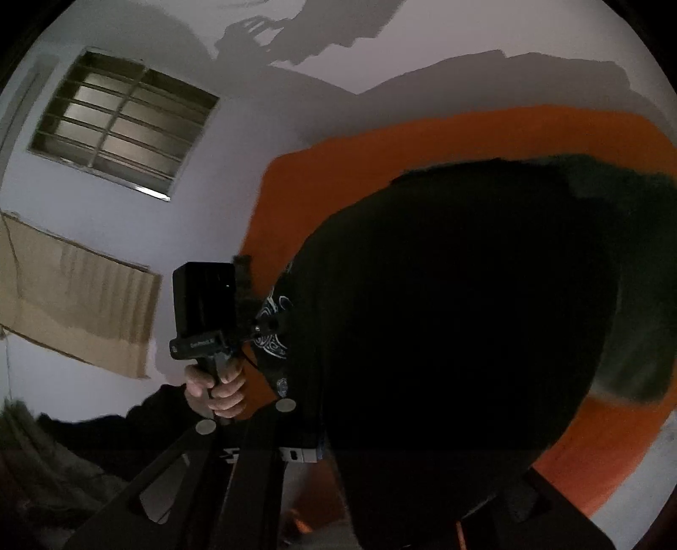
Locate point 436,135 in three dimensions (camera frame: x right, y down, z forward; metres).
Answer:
(0.249, -0.393, 0.559)

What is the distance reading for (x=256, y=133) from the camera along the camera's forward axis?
1.15 meters

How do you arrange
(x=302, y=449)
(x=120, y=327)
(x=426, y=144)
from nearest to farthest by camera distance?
(x=302, y=449)
(x=426, y=144)
(x=120, y=327)

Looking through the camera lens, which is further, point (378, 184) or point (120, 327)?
point (120, 327)

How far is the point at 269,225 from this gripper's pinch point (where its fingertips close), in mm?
894

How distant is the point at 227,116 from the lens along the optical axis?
1039 millimetres

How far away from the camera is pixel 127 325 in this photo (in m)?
1.01

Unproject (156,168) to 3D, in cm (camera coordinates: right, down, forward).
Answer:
(-92.6, -59.8, 96.8)

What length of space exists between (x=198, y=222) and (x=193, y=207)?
0.08m

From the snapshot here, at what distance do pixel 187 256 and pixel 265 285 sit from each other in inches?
26.05

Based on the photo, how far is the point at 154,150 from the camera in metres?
0.92

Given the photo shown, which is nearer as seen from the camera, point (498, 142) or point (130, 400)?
point (498, 142)

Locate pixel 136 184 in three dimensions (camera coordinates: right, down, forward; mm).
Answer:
(-1021, -515, 931)

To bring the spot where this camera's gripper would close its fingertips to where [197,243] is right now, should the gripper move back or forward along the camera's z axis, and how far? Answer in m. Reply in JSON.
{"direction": "forward", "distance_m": 1.071}

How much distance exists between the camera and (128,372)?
1044 mm

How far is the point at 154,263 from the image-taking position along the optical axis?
1.08 m

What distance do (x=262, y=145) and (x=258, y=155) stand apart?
0.201 feet

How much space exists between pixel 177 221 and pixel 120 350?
2.541ft

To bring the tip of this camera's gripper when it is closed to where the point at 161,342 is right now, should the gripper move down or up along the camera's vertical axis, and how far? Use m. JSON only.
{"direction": "down", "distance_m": 0.274}

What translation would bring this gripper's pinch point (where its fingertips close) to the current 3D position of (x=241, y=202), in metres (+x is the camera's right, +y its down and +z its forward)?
(-0.526, -0.483, 1.135)

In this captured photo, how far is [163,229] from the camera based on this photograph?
3.526 feet

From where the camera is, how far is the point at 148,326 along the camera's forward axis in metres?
1.10

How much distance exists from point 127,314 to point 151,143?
34.71 inches

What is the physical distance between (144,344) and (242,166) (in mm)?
1105

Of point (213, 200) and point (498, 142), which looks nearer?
point (498, 142)

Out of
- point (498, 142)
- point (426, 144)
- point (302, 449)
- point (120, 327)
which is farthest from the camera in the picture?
point (120, 327)

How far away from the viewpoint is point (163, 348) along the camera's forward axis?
1209mm
